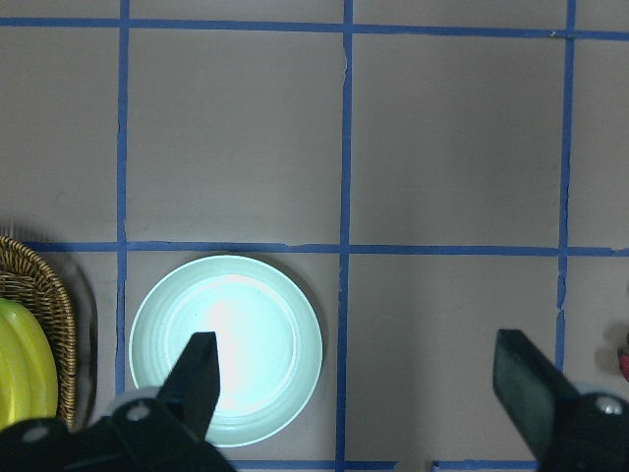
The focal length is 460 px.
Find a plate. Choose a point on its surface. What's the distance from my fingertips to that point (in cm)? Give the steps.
Where the fingertips would meet: pixel (355, 345), depth ≈ 15.9 cm
Plate: pixel (239, 297), depth ≈ 48.7 cm
Forward = object depth − fingertip depth = 48.7 − 15.9 = 32.8 cm
Right of the fingertips ≈ -10.0 cm
Down from the fingertips ≈ 2.8 cm
Total distance = √(forward² + right² + down²) = √(32.8² + (-10.0)² + 2.8²) = 34.4 cm
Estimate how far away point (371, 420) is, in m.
0.502
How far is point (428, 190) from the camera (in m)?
0.498
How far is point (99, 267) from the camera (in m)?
0.492
